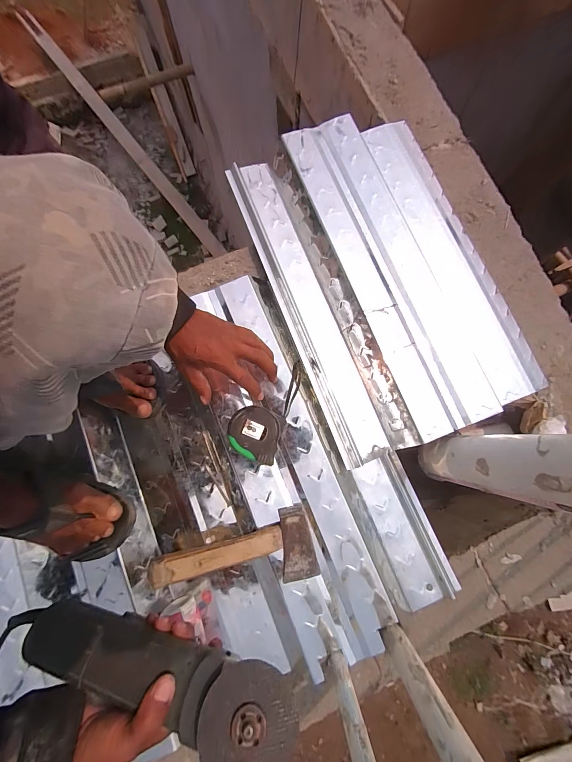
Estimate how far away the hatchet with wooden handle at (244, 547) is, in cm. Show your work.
Endpoints: (150, 585), (312, 537)
Physical size ~ 23.8 cm
Size in the image = sqrt((312 - 150)**2 + (585 - 537)**2) = 169 px
Focal length ~ 310 px
Distance = focal length * physical size / size in the image = 310 * 23.8 / 169 = 43.7 cm
